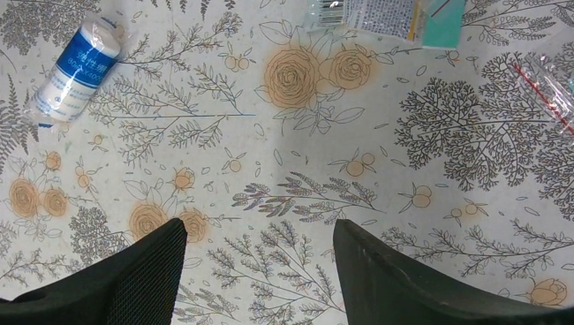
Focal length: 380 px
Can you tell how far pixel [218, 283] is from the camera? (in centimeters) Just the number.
30.4
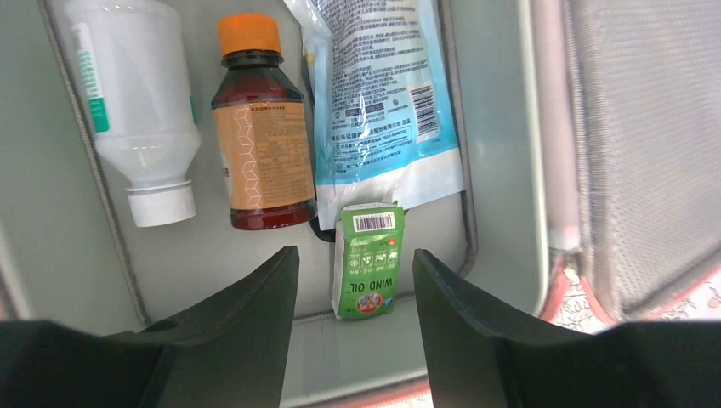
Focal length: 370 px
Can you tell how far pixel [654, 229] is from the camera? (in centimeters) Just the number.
18.3
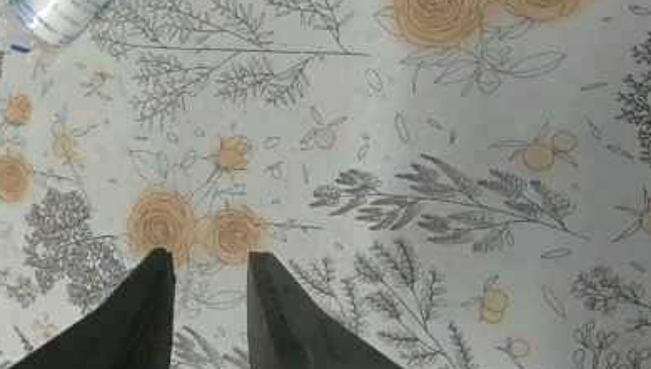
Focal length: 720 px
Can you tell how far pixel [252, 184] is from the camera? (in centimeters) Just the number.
34.3
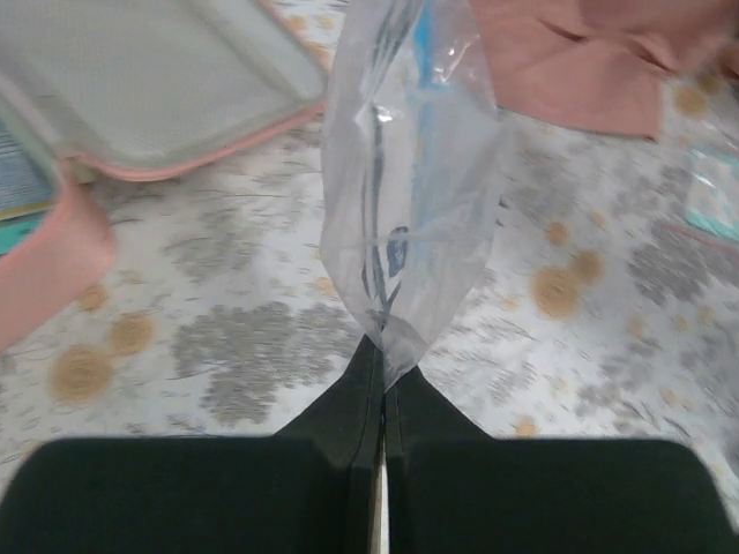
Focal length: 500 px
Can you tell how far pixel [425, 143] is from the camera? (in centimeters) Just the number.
12.5
